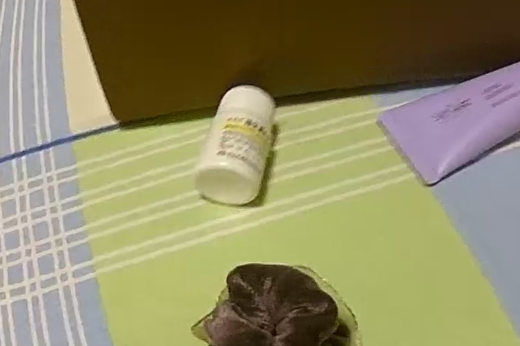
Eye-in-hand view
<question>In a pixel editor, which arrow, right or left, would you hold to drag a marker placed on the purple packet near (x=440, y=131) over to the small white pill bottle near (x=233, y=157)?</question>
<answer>Left.</answer>
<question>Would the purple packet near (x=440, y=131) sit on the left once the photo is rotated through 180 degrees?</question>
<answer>Yes.</answer>
